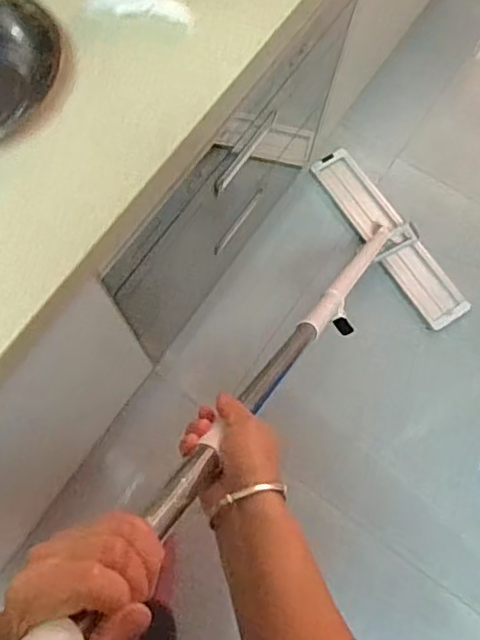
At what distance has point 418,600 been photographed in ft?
4.098

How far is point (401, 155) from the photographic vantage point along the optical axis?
1.447m

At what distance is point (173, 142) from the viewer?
1.771 feet

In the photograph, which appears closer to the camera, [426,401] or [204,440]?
[204,440]

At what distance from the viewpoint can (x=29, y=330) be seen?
1.645 ft

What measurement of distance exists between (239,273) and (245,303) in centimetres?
7.2

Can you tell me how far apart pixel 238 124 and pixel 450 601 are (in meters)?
1.043

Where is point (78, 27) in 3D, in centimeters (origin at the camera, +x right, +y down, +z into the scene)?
(-16.4, -29.7, 54.6)

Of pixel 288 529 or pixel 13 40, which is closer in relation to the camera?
pixel 288 529

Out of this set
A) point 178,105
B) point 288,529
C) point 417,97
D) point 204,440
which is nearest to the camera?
point 288,529

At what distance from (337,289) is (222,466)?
0.476 metres

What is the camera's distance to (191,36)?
0.559m

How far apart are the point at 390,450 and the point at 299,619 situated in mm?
941

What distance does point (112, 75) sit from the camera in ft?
1.782

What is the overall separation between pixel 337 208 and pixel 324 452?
558 millimetres

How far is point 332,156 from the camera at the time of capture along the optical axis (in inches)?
55.49

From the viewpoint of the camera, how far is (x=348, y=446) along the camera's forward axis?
4.213ft

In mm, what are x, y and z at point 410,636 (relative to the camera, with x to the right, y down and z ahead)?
(327, 606, 1235)

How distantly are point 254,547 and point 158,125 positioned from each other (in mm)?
374

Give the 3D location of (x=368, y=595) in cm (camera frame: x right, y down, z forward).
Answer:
(25.0, 53.8, 124.4)

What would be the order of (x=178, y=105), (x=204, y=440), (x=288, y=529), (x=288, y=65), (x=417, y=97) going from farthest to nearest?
(x=417, y=97) > (x=288, y=65) > (x=178, y=105) > (x=204, y=440) > (x=288, y=529)

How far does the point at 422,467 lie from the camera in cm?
128.8
